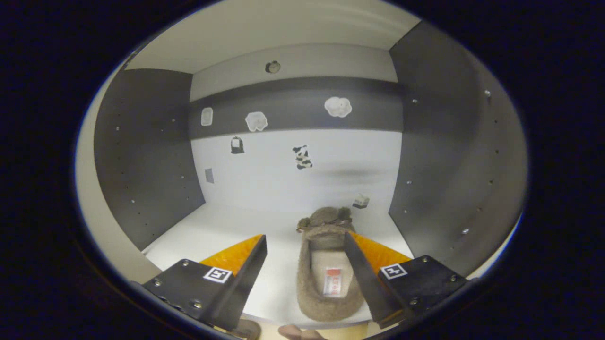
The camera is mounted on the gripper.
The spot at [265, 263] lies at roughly 20 centimetres from the camera.
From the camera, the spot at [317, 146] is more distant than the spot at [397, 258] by 21 centimetres.
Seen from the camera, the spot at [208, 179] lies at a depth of 35 centimetres.
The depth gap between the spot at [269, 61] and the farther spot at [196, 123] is 7 centimetres.
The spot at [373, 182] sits 30 centimetres from the camera.
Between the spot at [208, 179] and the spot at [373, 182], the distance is 41 centimetres.
